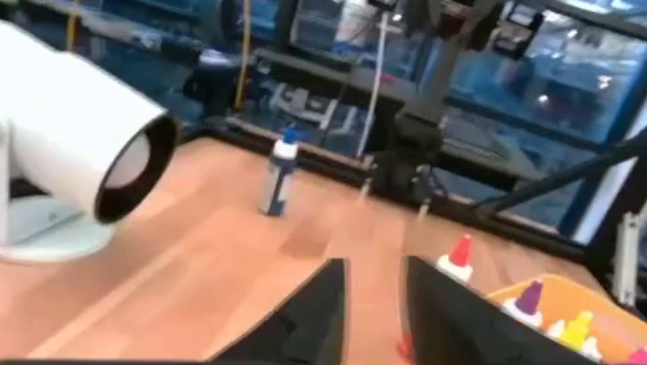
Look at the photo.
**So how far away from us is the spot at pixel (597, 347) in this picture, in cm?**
40.3

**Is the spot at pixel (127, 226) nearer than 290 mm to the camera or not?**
No

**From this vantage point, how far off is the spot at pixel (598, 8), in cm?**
245.6

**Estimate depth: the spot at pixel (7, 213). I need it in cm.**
33.9

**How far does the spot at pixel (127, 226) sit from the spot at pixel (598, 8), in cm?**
288.7

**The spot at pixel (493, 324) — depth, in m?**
0.067

